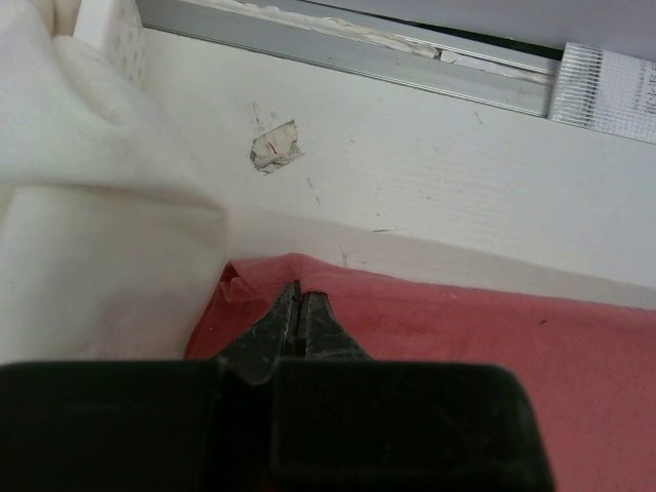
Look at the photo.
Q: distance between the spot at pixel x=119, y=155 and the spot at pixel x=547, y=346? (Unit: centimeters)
20.5 centimeters
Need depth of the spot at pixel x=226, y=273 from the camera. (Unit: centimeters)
19.0 centimeters
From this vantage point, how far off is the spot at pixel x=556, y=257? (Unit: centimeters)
21.2 centimeters
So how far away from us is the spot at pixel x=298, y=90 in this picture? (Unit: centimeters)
21.7 centimeters
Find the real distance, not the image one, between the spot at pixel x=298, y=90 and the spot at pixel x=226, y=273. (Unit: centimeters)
10.6 centimeters
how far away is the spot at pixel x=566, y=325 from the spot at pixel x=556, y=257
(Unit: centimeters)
3.6 centimeters
